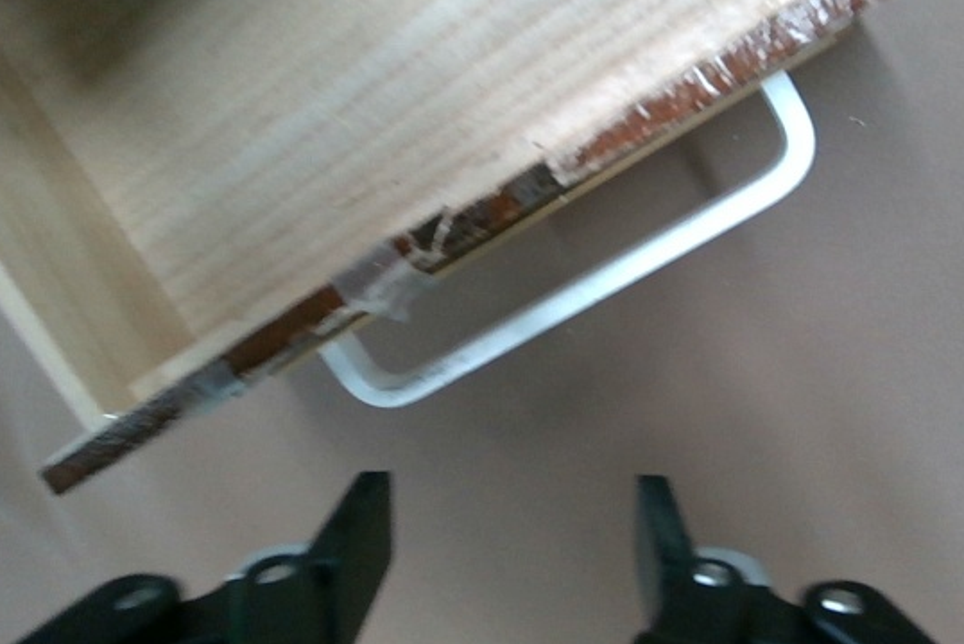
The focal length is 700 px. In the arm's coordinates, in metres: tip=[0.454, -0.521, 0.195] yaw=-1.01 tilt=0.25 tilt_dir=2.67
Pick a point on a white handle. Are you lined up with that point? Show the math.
White handle: at (378, 386)
Spot straight below the gripper: (617, 287)
Error right in the picture ≈ -0.060 m
Error up in the picture ≈ 0.004 m
Picture right, in the arm's axes = (cos(yaw), sin(yaw)) = (cos(-1.01), sin(-1.01)) = (0.532, -0.847)
Picture up, in the arm's axes = (-sin(yaw), cos(yaw)) = (0.847, 0.532)
Move = error right × picture right + error up × picture up = -0.060 × (0.532, -0.847) + 0.004 × (0.847, 0.532) = (-0.029, 0.053) m
Target = tip + move = (0.454, -0.521) + (-0.029, 0.053) = (0.425, -0.468) m
Distance to move = √((-0.029)² + 0.053²) = 0.060 m
Lined up (within 0.02 m)? 0.060 ≥ 0.02, so no
